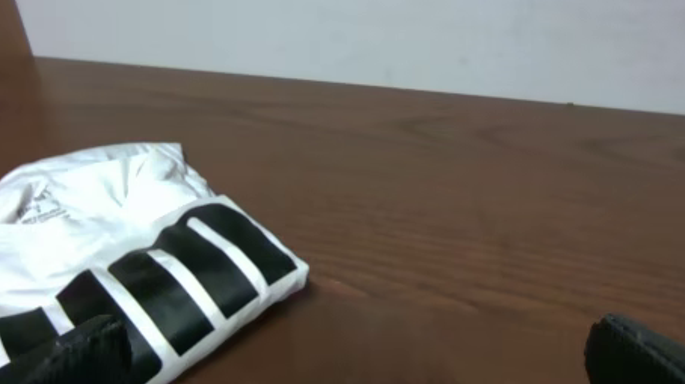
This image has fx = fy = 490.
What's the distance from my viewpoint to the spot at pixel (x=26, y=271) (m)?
0.301

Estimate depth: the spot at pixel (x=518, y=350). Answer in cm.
29.4

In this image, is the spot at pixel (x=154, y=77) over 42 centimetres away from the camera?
yep

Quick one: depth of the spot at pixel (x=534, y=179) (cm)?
44.5

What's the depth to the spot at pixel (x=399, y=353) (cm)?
29.2

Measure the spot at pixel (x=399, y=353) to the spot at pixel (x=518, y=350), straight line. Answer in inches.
2.8

